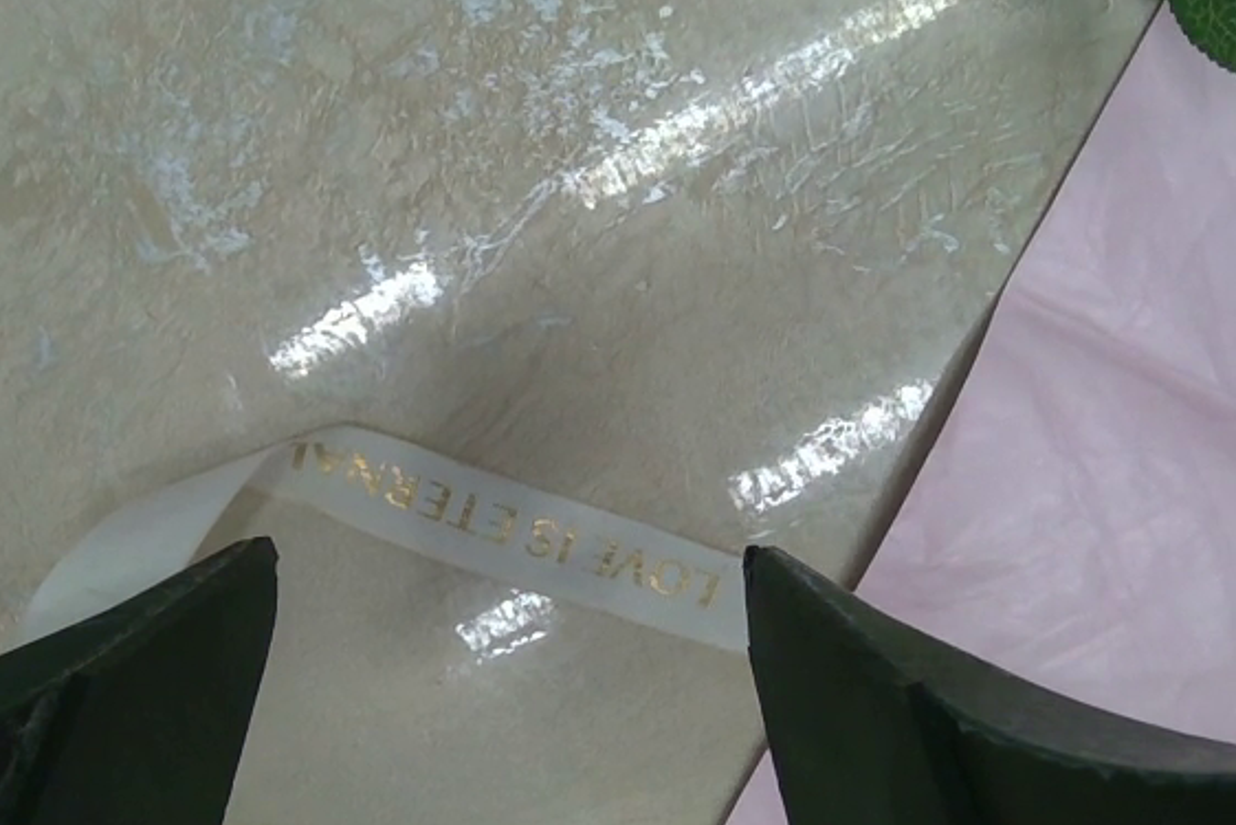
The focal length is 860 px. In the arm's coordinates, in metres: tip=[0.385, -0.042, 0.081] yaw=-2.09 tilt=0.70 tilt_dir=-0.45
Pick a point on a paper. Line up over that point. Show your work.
Paper: pixel (1065, 544)
Where the gripper would land: (535, 480)
Error right in the image ~ 0.133 m
Error up in the image ~ -0.015 m
Image right, in the arm's axes = (cos(yaw), sin(yaw)) = (cos(-2.09), sin(-2.09)) = (-0.496, -0.868)
Image up, in the arm's axes = (-sin(yaw), cos(yaw)) = (0.868, -0.496)
Move = error right * image right + error up * image up = 0.133 * (-0.496, -0.868) + (-0.015) * (0.868, -0.496) = (-0.079, -0.108) m
Goal = tip + move = (0.385, -0.042) + (-0.079, -0.108) = (0.306, -0.150) m
Distance to move = sqrt((-0.079)**2 + (-0.108)**2) = 0.134 m
Already lined up (within 0.02 m)? 0.134 >= 0.02, so no
